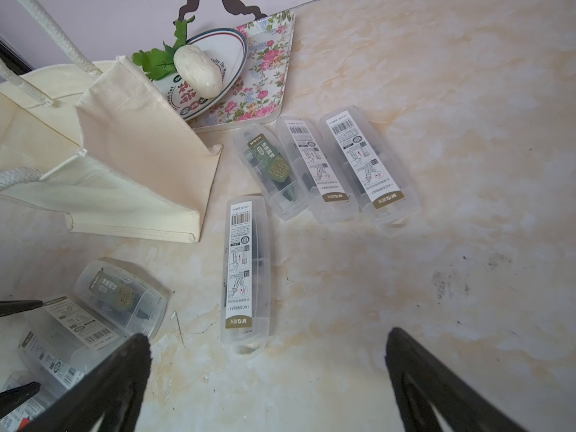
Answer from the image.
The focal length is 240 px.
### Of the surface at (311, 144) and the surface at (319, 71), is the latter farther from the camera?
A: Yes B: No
A: Yes

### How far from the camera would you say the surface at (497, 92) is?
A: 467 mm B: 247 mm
B: 247 mm

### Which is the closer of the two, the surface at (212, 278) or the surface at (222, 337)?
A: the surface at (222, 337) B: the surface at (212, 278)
A: the surface at (222, 337)

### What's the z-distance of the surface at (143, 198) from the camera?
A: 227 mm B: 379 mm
A: 227 mm

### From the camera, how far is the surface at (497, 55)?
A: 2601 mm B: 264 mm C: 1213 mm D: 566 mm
B: 264 mm

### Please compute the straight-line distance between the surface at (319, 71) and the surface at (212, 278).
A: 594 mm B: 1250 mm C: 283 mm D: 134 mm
C: 283 mm

